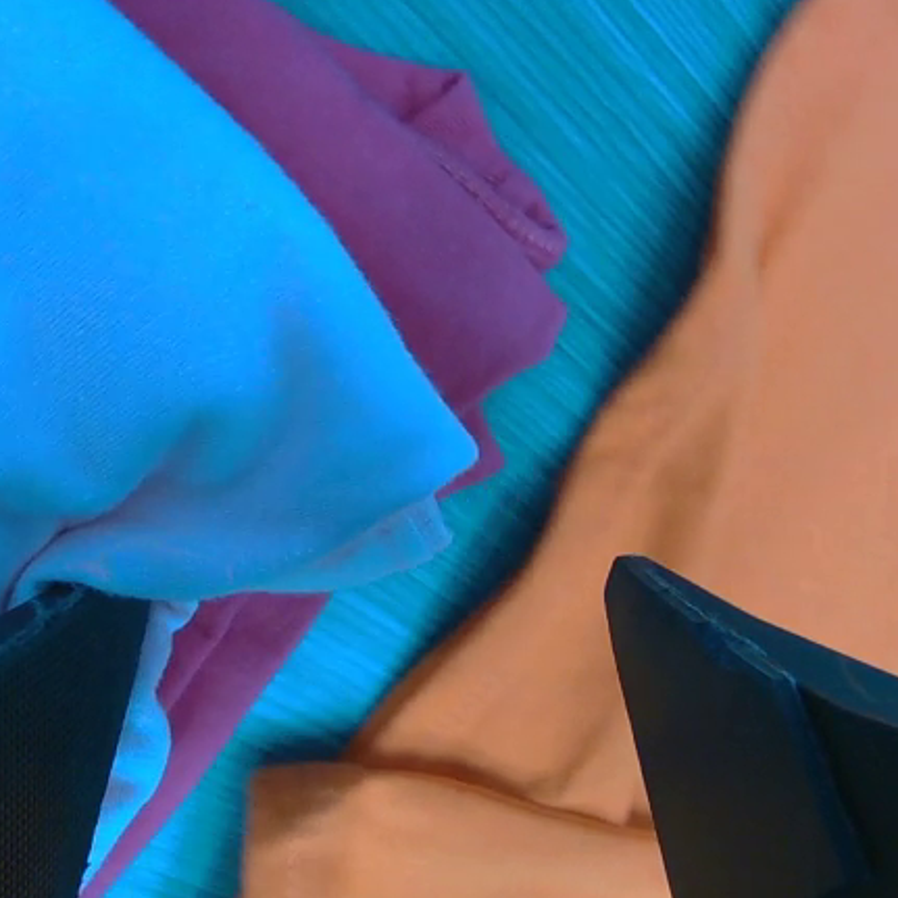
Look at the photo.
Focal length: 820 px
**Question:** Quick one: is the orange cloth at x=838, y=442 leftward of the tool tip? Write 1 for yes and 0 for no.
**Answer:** 0

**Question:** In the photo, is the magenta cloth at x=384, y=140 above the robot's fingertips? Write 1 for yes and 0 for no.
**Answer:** 1

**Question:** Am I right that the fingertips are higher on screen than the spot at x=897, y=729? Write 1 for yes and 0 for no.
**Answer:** 1

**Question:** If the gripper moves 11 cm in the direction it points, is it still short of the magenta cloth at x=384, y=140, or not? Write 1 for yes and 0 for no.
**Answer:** 0

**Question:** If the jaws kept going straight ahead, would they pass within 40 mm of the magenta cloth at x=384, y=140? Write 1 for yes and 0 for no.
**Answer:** 0

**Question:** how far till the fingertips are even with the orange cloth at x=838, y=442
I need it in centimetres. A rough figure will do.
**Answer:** 6 cm

